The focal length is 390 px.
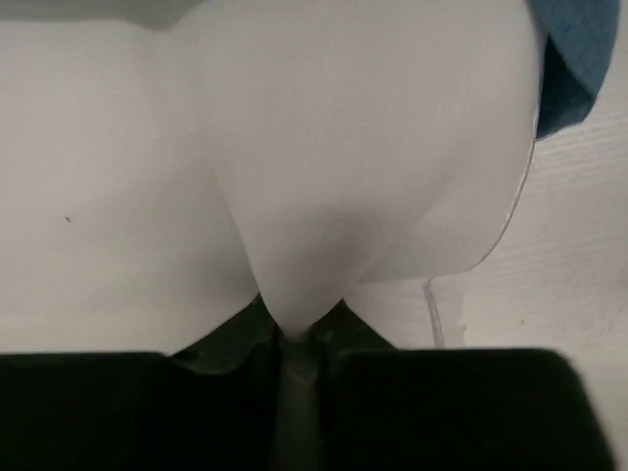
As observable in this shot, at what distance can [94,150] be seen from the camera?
21.4 cm

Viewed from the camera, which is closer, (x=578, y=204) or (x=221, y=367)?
(x=221, y=367)

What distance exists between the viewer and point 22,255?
0.740 ft

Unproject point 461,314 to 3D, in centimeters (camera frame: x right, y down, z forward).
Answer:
(8.7, 4.4, 22.8)

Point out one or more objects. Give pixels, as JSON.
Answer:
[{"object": "pillowcase", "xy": [569, 49]}, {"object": "pillow", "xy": [373, 148]}]

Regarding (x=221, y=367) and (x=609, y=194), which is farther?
(x=609, y=194)

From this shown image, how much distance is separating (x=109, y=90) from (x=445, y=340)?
0.240 m

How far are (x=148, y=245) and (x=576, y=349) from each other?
9.82 inches

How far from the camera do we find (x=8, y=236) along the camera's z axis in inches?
8.73

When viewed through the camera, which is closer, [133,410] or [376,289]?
[133,410]

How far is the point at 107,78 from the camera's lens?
20.7 centimetres

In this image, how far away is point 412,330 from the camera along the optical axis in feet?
0.750

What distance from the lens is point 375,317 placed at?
9.00 inches

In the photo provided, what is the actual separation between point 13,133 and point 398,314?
242 millimetres

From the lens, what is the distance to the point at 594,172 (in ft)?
0.675

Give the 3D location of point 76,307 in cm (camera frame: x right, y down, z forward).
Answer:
(-15.0, 4.1, 23.6)

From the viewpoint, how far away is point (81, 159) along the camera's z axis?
21.5 cm

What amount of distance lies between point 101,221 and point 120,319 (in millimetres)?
64
